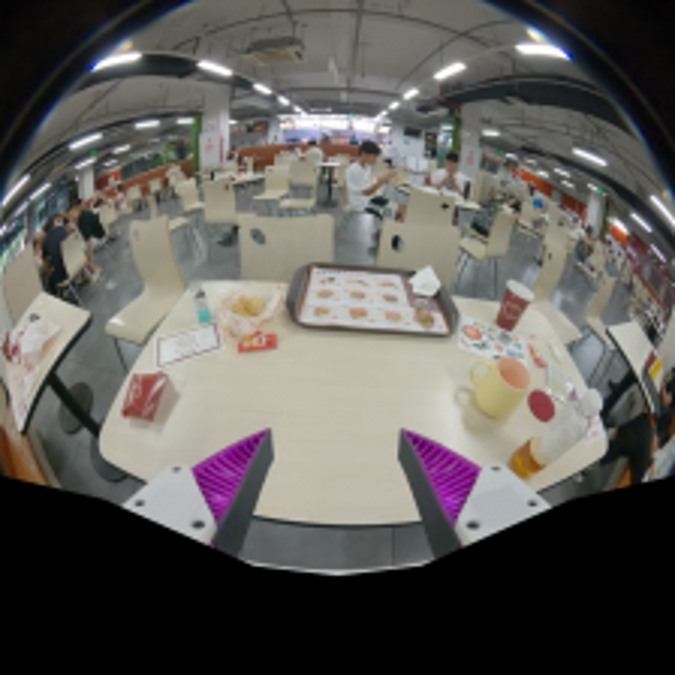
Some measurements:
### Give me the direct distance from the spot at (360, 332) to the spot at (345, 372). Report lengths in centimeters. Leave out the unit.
12.3

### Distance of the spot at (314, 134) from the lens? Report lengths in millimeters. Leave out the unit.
5785

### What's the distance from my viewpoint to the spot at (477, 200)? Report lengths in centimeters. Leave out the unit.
531.1

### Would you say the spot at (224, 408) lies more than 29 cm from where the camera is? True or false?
True

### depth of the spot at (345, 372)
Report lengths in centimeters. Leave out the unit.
51.1

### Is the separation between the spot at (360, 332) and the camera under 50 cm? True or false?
False

